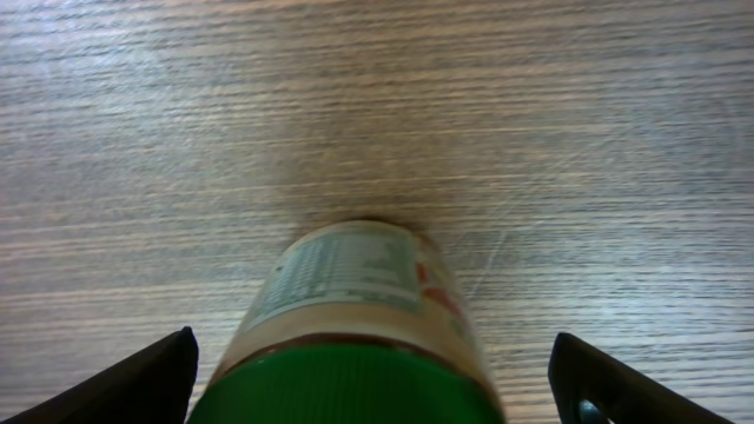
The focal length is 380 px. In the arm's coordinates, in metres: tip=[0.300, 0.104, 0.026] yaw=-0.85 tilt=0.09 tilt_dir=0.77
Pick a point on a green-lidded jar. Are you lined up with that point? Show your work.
Green-lidded jar: at (351, 351)
Where the gripper would land: (374, 275)
Gap right in the image ≈ -0.003 m
Gap up in the image ≈ 0.020 m, ignoring height (the point only appears below the landing spot because of the viewpoint)
Image right, in the arm's axes = (cos(yaw), sin(yaw)) = (cos(-0.85), sin(-0.85)) = (0.660, -0.751)
Image up, in the arm's axes = (-sin(yaw), cos(yaw)) = (0.751, 0.660)
Move = gap right · image right + gap up · image up = -0.003 · (0.660, -0.751) + 0.020 · (0.751, 0.660) = (0.013, 0.015) m
New position = tip + move = (0.300, 0.104) + (0.013, 0.015) = (0.313, 0.119) m
Distance to move = √(0.013² + 0.015²) = 0.01985 m
Lined up (within 0.02 m)? 0.01985 < 0.02, so yes
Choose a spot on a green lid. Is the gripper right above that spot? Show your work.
Green lid: at (323, 383)
Where the gripper would land: (374, 275)
Gap right in the image ≈ -0.007 m
Gap up in the image ≈ 0.018 m, ignoring height (the point only appears below the landing spot because of the viewpoint)
Image right, in the arm's axes = (cos(yaw), sin(yaw)) = (cos(-0.85), sin(-0.85)) = (0.660, -0.751)
Image up, in the arm's axes = (-sin(yaw), cos(yaw)) = (0.751, 0.660)
Move = gap right · image right + gap up · image up = -0.007 · (0.660, -0.751) + 0.018 · (0.751, 0.660) = (0.009, 0.017) m
New position = tip + move = (0.300, 0.104) + (0.009, 0.017) = (0.309, 0.121) m
Distance to move = √(0.009² + 0.017²) = 0.019 m
Lined up (within 0.02 m)? 0.019 < 0.02, so yes
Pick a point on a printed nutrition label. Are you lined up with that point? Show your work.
Printed nutrition label: at (351, 265)
Where the gripper would land: (374, 275)
Gap right in the image ≈ -0.005 m
Gap up in the image ≈ 0.022 m
Image right, in the arm's axes = (cos(yaw), sin(yaw)) = (cos(-0.85), sin(-0.85)) = (0.660, -0.751)
Image up, in the arm's axes = (-sin(yaw), cos(yaw)) = (0.751, 0.660)
Move = gap right · image right + gap up · image up = -0.005 · (0.660, -0.751) + 0.022 · (0.751, 0.660) = (0.013, 0.018) m
New position = tip + move = (0.300, 0.104) + (0.013, 0.018) = (0.313, 0.122) m
Distance to move = √(0.013² + 0.018²) = 0.022 m
Lined up (within 0.02 m)? 0.022 ≥ 0.02, so no
